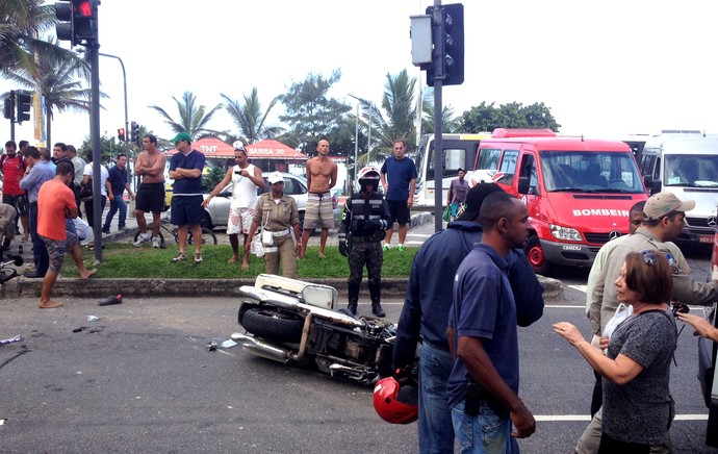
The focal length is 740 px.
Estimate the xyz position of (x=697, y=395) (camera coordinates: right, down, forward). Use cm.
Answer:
(272, 135, 598)

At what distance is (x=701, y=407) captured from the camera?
5.72 m

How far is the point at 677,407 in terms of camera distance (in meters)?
5.70

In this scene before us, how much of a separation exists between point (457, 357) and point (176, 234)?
10.9 meters

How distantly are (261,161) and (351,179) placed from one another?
591 cm

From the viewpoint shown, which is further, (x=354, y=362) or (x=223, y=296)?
(x=223, y=296)

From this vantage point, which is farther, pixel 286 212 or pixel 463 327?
pixel 286 212

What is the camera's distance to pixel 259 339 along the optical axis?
6445 mm

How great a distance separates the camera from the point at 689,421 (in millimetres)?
5410

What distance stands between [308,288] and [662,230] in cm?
298

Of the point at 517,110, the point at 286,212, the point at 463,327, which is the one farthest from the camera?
the point at 517,110

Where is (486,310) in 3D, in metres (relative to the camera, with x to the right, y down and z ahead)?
(0.51, 0.33, 2.97)

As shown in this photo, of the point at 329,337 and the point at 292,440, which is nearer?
the point at 292,440

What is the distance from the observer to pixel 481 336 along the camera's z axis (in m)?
2.97

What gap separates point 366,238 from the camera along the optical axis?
26.9 feet

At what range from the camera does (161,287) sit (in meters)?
9.66

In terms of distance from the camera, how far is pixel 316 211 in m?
11.0

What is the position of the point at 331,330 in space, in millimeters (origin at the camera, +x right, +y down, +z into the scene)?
(-224, 840, 6039)

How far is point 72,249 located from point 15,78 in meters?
34.4

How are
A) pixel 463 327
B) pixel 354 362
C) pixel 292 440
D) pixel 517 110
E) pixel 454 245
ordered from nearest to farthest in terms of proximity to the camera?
pixel 463 327 → pixel 454 245 → pixel 292 440 → pixel 354 362 → pixel 517 110

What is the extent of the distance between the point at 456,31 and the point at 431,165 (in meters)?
15.4

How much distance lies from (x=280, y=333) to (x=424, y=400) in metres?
2.70

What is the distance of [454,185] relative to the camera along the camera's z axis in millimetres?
16312
